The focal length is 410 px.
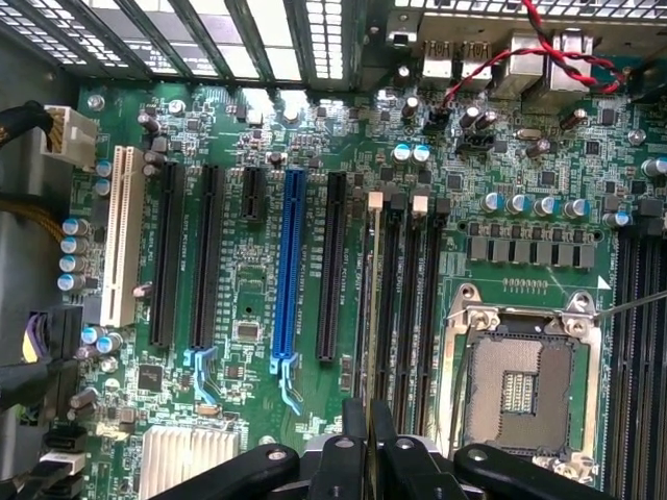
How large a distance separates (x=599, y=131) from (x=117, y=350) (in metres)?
0.27

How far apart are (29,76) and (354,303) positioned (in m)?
0.19

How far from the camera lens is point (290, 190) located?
0.651 ft

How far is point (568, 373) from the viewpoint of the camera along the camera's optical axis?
0.20 meters

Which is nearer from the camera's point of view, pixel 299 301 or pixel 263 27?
pixel 263 27

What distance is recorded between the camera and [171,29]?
163 mm

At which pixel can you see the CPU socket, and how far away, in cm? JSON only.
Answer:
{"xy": [521, 391], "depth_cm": 20.0}

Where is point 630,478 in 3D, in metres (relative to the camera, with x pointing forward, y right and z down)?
(0.197, 0.144, 0.109)

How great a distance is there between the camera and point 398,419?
0.20m

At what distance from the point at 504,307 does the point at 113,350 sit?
7.64 inches

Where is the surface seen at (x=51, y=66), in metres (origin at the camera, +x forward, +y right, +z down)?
(0.197, -0.136, -0.092)

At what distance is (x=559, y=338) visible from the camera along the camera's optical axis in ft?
0.65

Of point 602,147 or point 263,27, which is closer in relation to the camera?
point 263,27

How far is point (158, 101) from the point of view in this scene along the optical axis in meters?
0.21

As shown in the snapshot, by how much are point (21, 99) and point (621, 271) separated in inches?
11.62

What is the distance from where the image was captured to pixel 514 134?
0.20m

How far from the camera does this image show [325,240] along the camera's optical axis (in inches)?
7.95

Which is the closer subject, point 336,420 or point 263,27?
point 263,27
